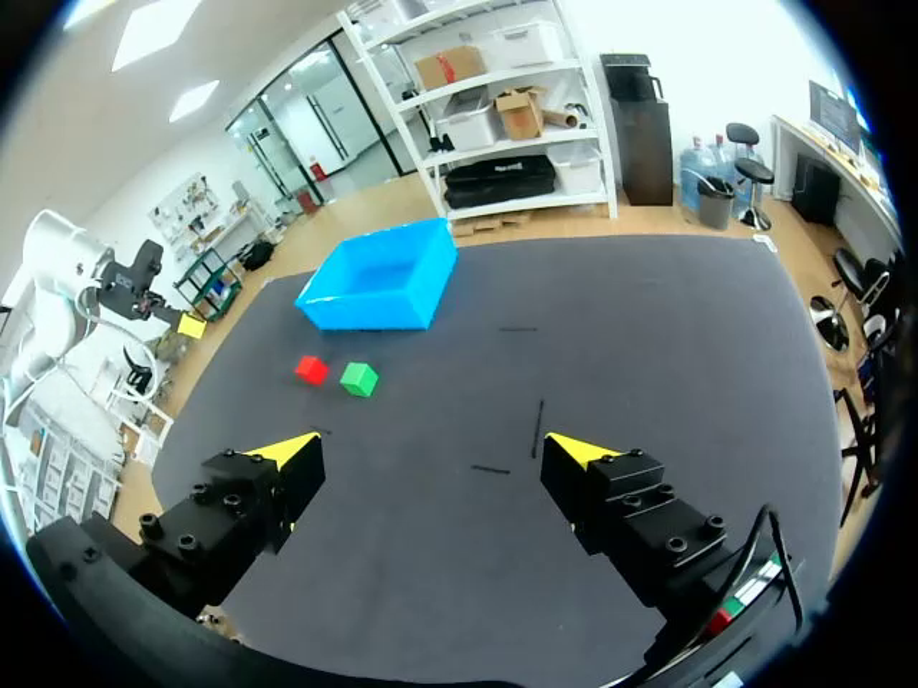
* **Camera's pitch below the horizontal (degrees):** 47
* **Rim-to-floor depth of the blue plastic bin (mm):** 71
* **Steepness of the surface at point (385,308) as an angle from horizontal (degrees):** 88
